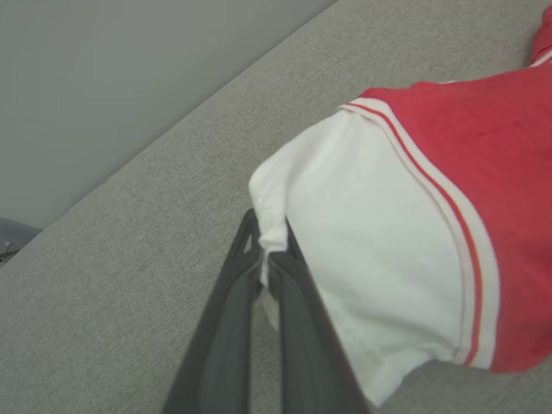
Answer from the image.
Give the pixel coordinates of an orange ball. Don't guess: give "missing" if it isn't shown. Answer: missing
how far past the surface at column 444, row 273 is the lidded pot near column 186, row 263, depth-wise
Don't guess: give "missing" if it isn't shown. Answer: missing
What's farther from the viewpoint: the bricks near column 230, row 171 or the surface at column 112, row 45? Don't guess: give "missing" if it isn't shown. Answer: missing
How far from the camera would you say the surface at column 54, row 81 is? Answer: 33.7 centimetres
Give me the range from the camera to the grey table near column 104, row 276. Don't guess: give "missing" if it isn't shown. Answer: 21.6 centimetres
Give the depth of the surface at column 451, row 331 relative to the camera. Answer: 12.7 centimetres
